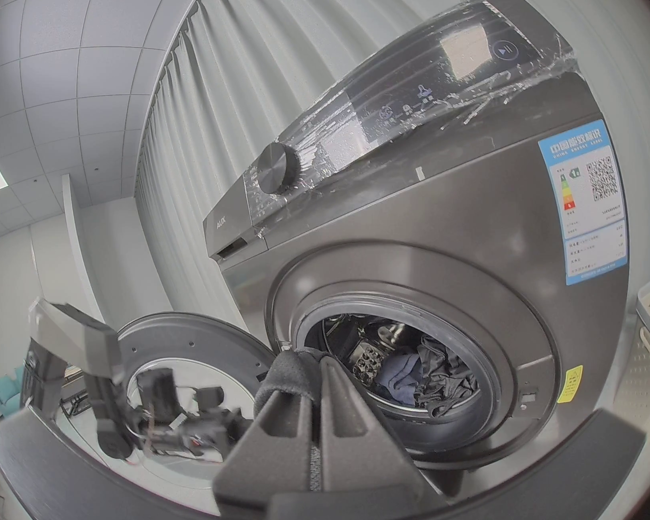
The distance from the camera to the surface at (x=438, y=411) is 30.2 cm.
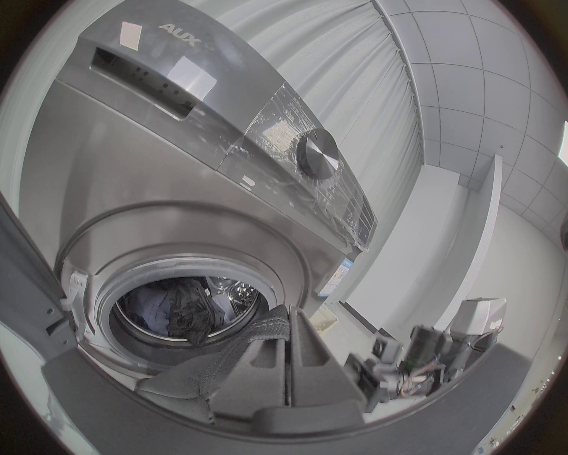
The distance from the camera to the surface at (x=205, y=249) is 16.2 cm.
